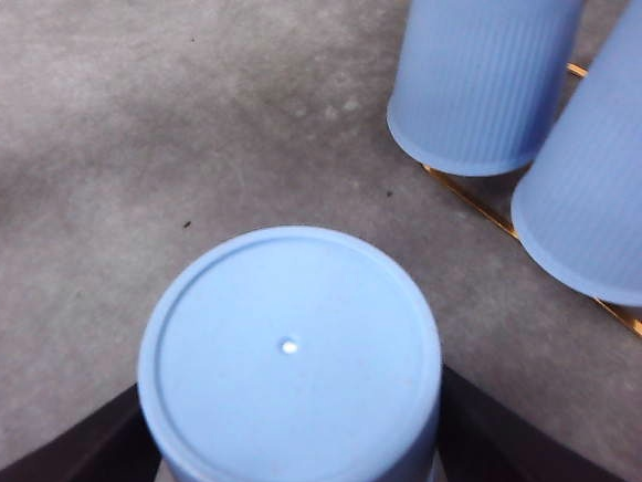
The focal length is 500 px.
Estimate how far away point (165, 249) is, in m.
0.29
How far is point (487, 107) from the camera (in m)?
0.21
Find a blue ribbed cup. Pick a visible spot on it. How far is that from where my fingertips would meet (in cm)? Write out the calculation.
Where the fingertips would meet: pixel (301, 383), depth ≈ 12.3 cm
Blue ribbed cup: pixel (481, 72), depth ≈ 20.1 cm
Ahead = object depth − fingertip depth = 20.1 − 12.3 = 7.8 cm
Right of the fingertips ≈ 7.3 cm
Down from the fingertips ≈ -10.7 cm
Total distance = √(ahead² + right² + down²) = √(7.8² + 7.3² + (-10.7)²) = 15.1 cm
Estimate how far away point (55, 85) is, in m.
0.39
